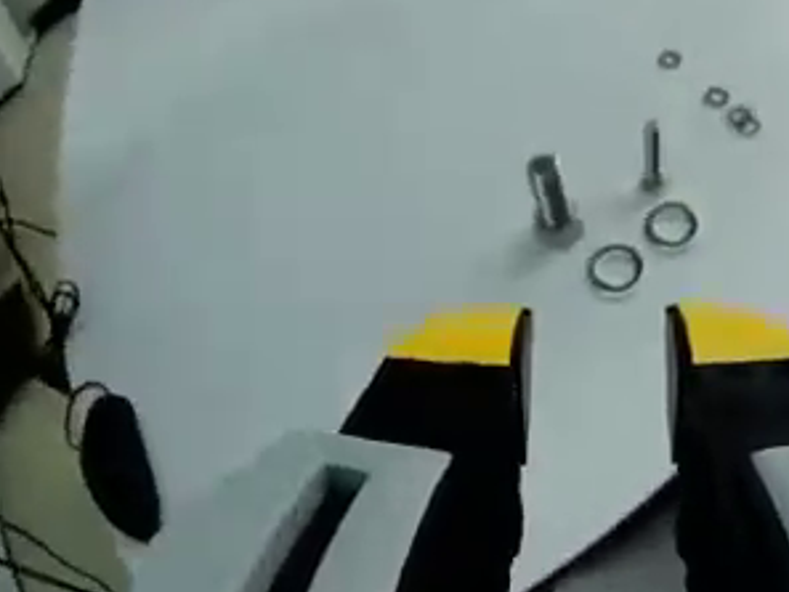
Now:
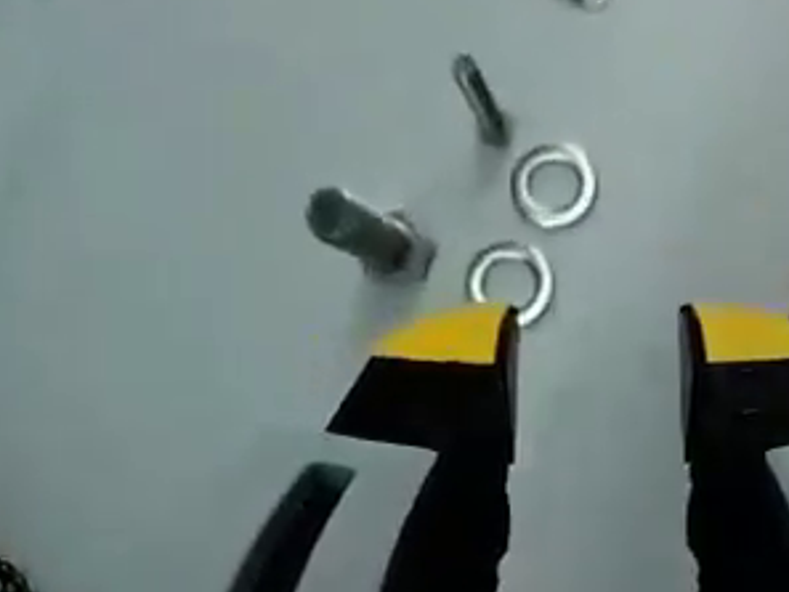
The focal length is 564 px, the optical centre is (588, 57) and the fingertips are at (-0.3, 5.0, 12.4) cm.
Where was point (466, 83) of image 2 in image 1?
[648, 138]
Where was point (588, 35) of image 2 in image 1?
[736, 151]
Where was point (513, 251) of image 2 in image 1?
[628, 253]
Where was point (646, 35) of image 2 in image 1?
[773, 165]
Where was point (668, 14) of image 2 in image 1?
out of view
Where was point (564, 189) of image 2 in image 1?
[680, 231]
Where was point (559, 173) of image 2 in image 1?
[680, 221]
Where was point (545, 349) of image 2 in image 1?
[624, 319]
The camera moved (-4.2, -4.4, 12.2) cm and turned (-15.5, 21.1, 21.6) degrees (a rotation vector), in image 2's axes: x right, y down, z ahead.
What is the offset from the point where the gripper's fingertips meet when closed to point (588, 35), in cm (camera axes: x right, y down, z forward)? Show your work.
In image 1: (736, 151)
Lens distortion: too large to triangulate
Depth by eye ≈ 26.9 cm
Right of the camera = (x - centre x) · depth / focal length = (588 - 588) · 26.9 / 564 = 0.0 cm
Down from the camera = (y - centre y) · depth / focal length = (35 - 57) · 26.9 / 564 = -1.0 cm
Offset = (right, down, depth) - fingertips = (0.0, -1.0, 26.9) - (-0.3, 5.0, 12.4) = (0.3, -6.0, 14.5) cm
Between the fingers? no
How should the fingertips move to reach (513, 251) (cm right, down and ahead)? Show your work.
In image 1: (628, 253)
Lens distortion: small
Corrected for the turn = (628, 253) rotated by (15.5, -21.1, -21.6) degrees = (463, 109)
Shift in y = 109 - 251 = -142 px
Pixels from centre = 109 - 57 = 52 px
Depth = (focal length · move down - pixels from centre · move ahead) / shift = (564 · (-4.4) - 52 · 12.2) / (-142) = (-2481.6 - 634.4) / (-142) = -3116 / (-142) = 21.9 cm
Right of the camera ≈ -3.1 cm
Down from the camera ≈ 7.9 cm
Offset = (right, down, depth) - fingertips = (-3.1, 7.9, 21.9) - (-0.3, 5.0, 12.4) = (-2.8, 2.9, 9.5) cm
Between the fingers? no
